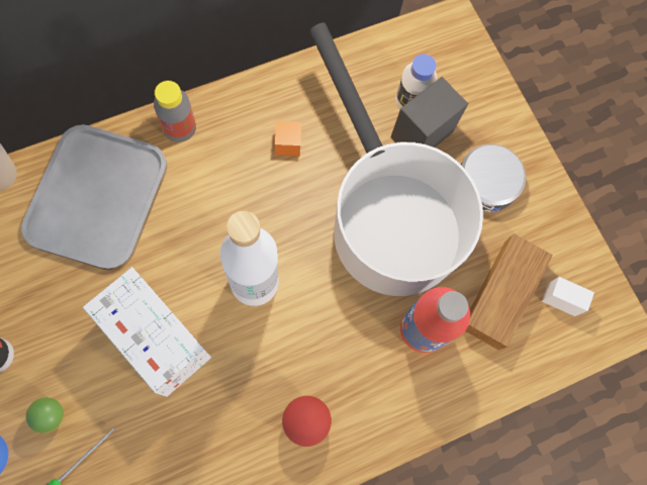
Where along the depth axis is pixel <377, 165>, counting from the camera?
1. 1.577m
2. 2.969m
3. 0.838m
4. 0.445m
3. 0.838m
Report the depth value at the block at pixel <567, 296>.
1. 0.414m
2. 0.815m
2. 0.815m
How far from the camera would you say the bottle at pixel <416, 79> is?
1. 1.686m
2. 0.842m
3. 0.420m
2. 0.842m
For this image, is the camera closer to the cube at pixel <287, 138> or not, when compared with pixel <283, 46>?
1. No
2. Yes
2. Yes
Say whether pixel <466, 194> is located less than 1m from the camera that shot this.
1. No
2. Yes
2. Yes
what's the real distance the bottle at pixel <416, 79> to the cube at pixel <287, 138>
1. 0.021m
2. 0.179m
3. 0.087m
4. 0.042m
2. 0.179m
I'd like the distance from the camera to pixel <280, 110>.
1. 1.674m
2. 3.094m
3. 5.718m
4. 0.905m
4. 0.905m
